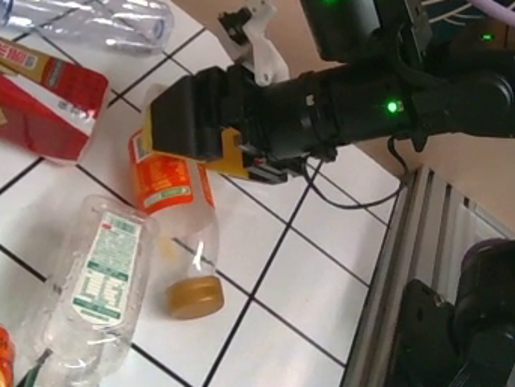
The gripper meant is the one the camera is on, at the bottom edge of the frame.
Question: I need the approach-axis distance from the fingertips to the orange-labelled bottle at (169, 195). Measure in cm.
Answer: 31.5

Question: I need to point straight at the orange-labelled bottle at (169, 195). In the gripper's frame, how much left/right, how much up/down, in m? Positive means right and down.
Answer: (-0.073, 0.141)

